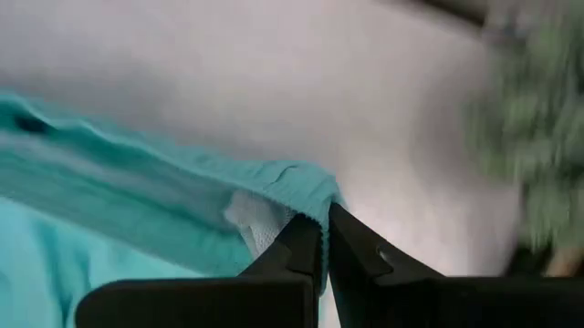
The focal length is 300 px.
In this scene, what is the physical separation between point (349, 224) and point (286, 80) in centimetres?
20.9

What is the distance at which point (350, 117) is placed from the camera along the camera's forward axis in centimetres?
26.9

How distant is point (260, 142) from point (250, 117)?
0.025 meters

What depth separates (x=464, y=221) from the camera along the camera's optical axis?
26.3 cm

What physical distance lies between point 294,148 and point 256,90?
0.064 metres

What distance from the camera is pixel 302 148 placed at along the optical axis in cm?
27.5

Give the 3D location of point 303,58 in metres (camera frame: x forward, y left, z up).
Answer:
(0.267, -0.008, 0.098)

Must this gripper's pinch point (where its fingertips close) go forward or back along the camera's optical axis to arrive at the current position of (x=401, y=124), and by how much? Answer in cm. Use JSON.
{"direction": "forward", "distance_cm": 15.4}

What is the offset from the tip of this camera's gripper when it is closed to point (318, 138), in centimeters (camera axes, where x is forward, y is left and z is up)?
(16.3, -1.2, 4.6)

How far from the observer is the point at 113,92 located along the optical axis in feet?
0.935

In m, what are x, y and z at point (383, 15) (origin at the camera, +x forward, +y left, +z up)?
(0.258, -0.078, 0.134)

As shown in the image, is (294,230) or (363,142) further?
(363,142)

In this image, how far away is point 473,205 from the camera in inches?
10.30

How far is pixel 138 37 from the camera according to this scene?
28.0 cm

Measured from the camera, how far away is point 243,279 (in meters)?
0.036

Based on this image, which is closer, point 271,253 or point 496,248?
point 271,253

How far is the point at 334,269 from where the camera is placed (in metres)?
0.087

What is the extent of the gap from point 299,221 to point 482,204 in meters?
0.239

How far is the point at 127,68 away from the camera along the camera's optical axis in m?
0.283

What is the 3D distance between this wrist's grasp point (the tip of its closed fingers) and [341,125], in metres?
0.174

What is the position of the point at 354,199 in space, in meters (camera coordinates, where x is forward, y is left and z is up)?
(0.274, -0.055, -0.030)

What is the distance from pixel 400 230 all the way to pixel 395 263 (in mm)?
223

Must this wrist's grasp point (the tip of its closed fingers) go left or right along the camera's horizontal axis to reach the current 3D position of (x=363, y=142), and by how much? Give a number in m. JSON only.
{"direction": "right", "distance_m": 0.053}

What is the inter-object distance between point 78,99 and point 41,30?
0.079 meters
